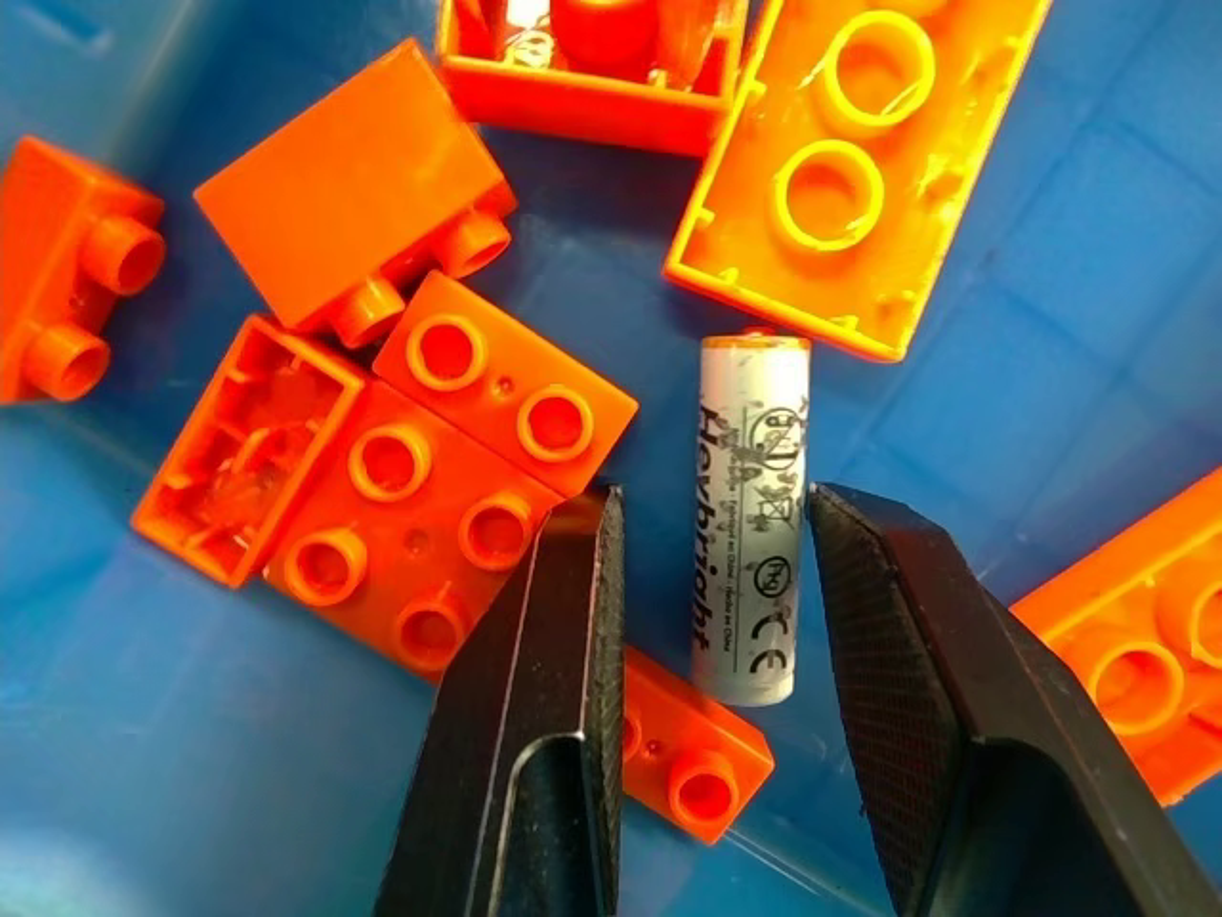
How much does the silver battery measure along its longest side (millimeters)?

50 millimetres

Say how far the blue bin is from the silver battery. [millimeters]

53 millimetres

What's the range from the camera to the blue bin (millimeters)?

108 millimetres

